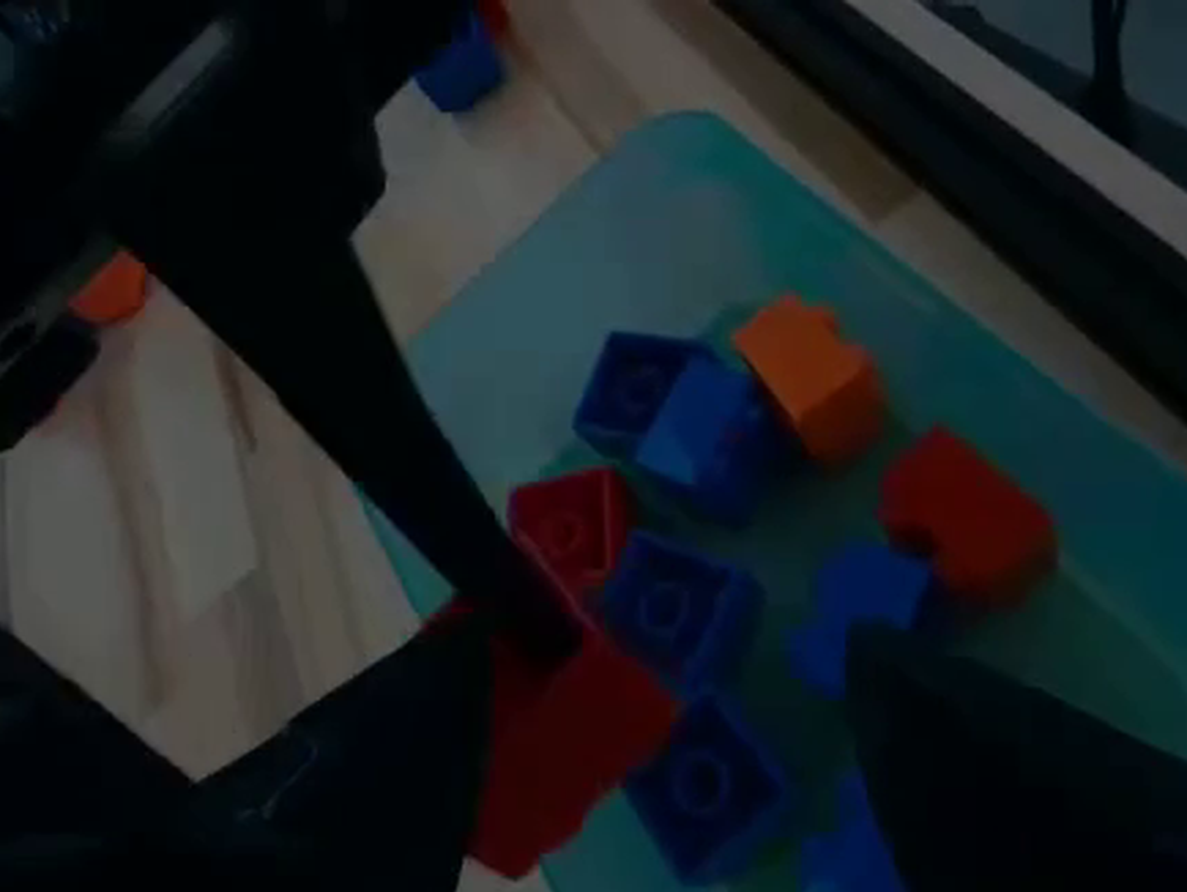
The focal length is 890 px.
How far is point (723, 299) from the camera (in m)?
0.263
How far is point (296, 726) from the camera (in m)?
0.075
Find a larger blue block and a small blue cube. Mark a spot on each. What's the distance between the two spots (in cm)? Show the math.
Larger blue block: at (712, 441), depth ≈ 21.6 cm
Small blue cube: at (871, 584), depth ≈ 18.6 cm
Difference across the image ≈ 4.3 cm
Depth difference = 21.6 − 18.6 = 3.0 cm
Straight-line distance = √(difference across the image² + depth difference²) = √(4.3² + 3.0²) = 5.2 cm
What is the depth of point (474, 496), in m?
0.108
